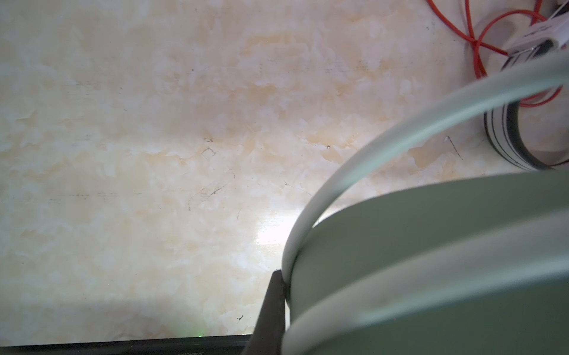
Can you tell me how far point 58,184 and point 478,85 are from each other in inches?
14.82

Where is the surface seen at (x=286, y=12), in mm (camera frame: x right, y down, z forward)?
(-2, -162, 221)

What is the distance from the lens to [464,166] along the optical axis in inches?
9.72

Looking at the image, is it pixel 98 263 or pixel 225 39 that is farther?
pixel 98 263

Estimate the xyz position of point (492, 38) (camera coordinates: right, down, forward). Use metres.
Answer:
(0.237, -0.141, 0.230)

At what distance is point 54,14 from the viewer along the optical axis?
216 mm

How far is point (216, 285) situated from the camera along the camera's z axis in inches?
10.10

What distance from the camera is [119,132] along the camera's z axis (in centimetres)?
23.2

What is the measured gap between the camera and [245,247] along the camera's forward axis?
0.251 meters

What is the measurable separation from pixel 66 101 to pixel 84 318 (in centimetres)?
25.5

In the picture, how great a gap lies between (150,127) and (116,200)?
3.68 inches

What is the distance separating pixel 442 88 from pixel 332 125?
13.6 cm

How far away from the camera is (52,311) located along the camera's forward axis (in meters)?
0.255

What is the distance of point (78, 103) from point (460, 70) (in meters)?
0.444

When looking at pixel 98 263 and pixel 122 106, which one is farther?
pixel 98 263

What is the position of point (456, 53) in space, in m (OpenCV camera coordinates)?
(0.196, -0.125, 0.231)

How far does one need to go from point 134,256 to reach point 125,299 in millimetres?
57

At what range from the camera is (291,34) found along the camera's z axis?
0.736 feet

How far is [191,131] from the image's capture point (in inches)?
9.20

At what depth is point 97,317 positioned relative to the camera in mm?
258
